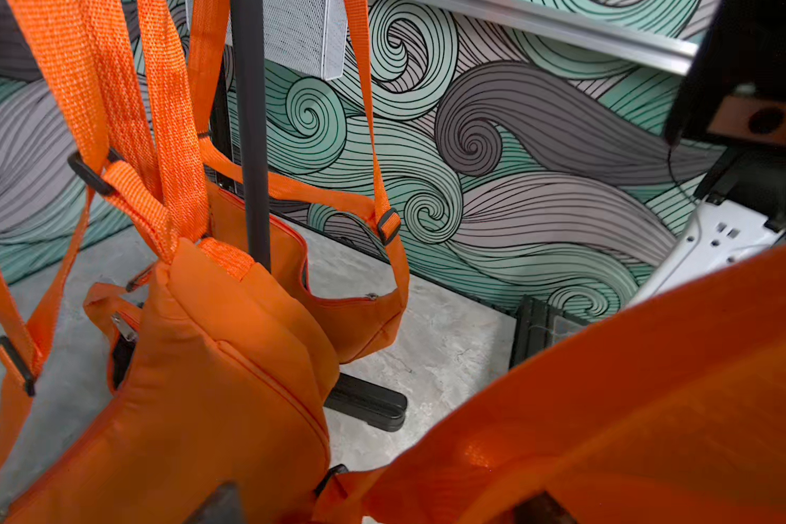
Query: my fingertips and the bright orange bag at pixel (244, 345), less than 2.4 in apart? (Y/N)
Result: N
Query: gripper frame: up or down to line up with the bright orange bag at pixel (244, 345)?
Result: down
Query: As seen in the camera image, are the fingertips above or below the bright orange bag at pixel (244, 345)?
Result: below
